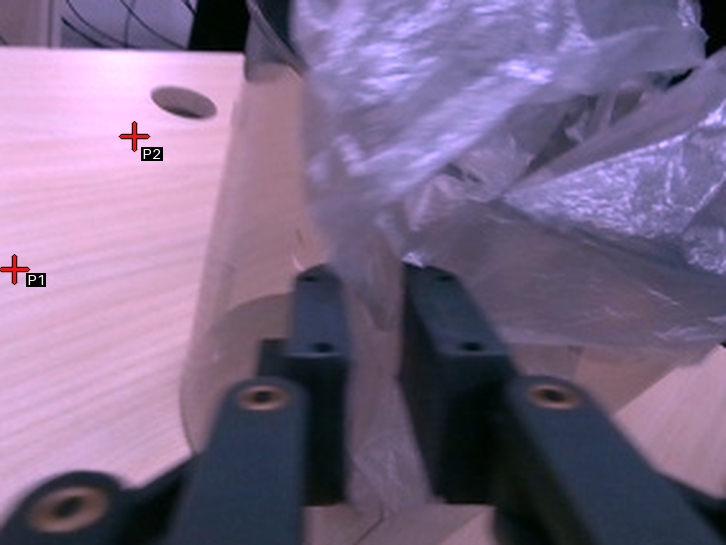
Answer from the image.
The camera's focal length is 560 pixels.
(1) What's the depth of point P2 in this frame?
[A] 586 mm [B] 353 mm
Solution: B
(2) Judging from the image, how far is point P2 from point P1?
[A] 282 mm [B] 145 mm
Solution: B
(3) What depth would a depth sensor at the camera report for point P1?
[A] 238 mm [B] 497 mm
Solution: A
